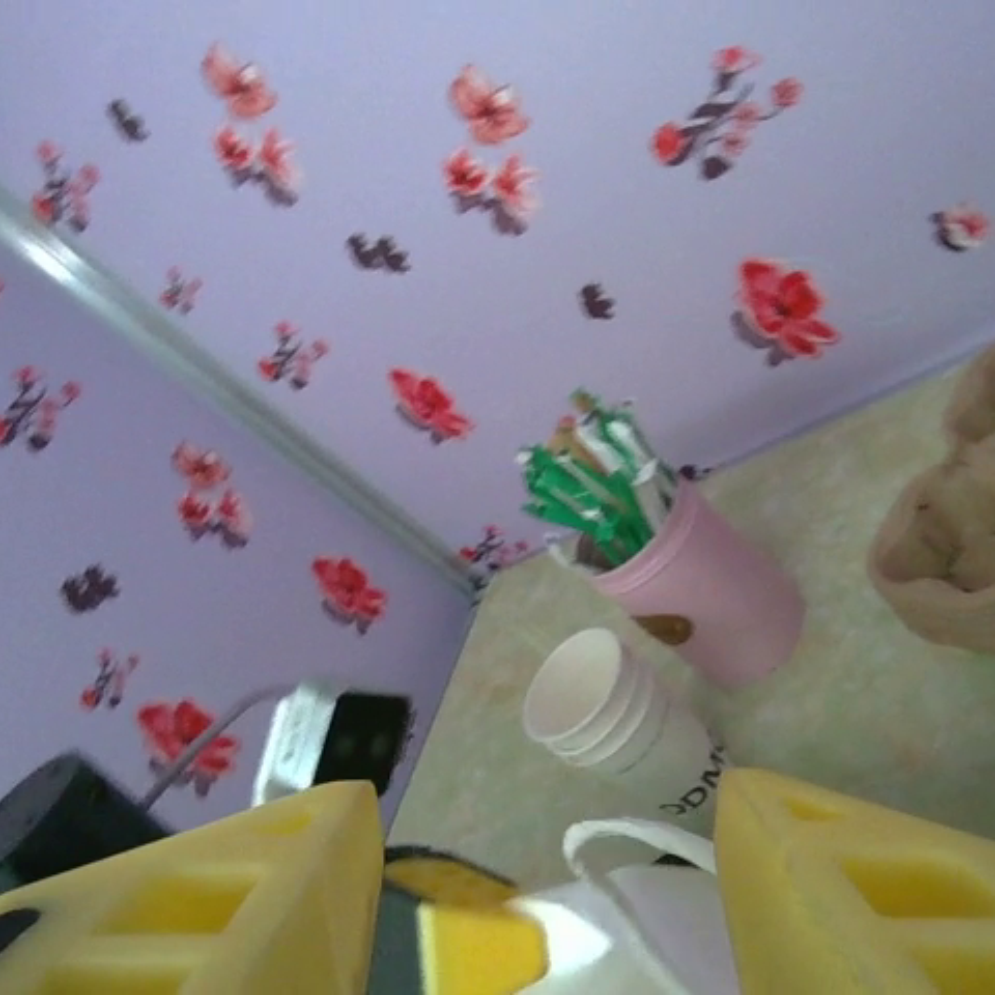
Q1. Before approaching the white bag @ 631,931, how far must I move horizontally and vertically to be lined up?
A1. right: 24 mm / down: 116 mm

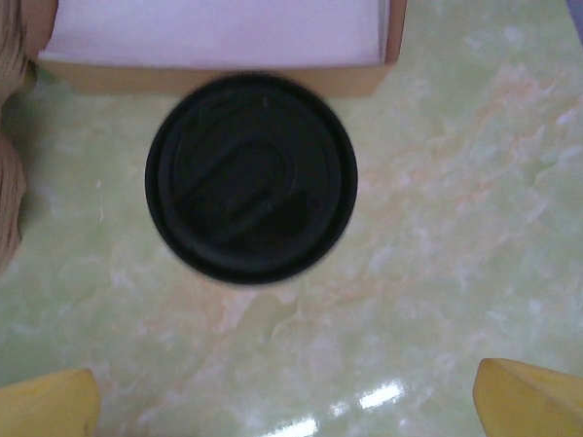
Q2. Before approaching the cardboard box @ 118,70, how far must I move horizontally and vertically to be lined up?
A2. left: 94 mm / up: 67 mm

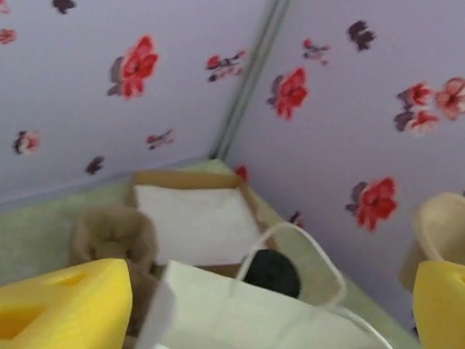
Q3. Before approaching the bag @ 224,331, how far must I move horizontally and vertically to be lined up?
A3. left: 41 mm / down: 267 mm

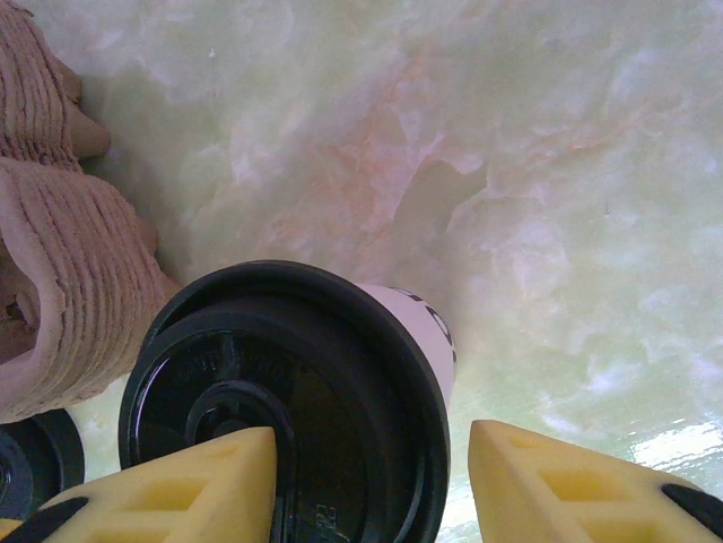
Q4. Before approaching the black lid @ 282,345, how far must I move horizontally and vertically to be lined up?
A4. left: 18 mm / up: 21 mm

